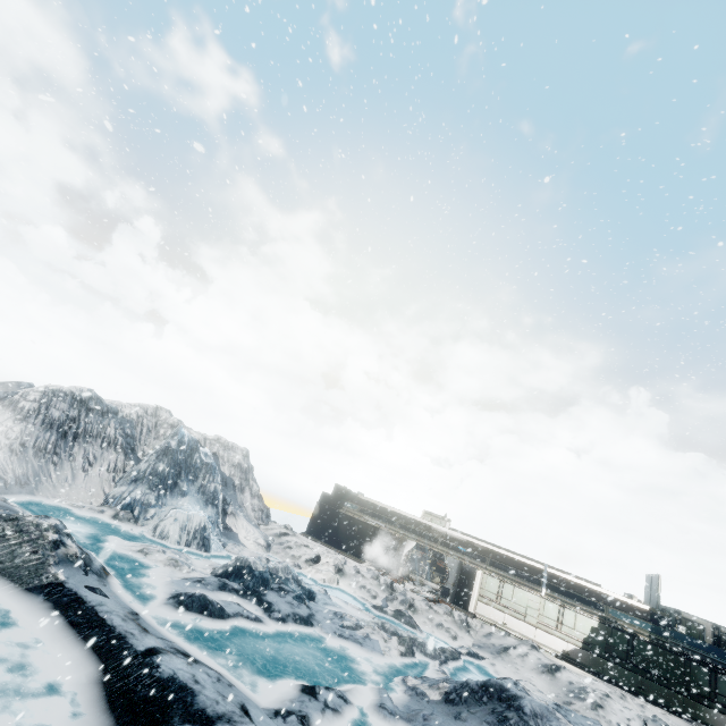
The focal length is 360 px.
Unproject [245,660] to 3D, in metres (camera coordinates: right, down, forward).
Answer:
(-3.34, 8.46, 10.31)

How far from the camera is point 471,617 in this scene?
77.6ft

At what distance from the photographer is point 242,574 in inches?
601

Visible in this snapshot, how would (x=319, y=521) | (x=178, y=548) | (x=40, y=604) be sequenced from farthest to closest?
1. (x=319, y=521)
2. (x=178, y=548)
3. (x=40, y=604)

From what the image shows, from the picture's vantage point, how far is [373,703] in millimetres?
10305

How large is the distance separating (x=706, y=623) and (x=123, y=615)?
30.7 m

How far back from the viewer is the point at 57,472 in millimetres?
18484

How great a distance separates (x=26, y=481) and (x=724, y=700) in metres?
36.2

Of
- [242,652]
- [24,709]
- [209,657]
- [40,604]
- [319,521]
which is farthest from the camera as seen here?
[319,521]

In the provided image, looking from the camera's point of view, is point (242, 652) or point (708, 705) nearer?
point (242, 652)

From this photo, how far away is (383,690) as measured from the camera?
11.2 meters

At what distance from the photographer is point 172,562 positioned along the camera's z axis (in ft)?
47.9

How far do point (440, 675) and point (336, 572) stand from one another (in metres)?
10.4

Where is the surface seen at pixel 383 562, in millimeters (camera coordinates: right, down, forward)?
(1621, 15373, 28031)

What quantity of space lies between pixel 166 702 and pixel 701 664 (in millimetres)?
27443

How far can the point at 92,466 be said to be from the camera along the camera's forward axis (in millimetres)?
20297

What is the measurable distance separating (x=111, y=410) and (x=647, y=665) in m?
35.2

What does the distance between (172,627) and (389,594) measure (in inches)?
636

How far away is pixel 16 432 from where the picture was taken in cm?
1750

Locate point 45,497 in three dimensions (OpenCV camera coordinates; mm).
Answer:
(-14616, 6197, 16734)

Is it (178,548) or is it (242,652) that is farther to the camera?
(178,548)

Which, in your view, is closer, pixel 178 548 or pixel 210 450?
pixel 178 548

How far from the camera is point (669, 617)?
2302cm
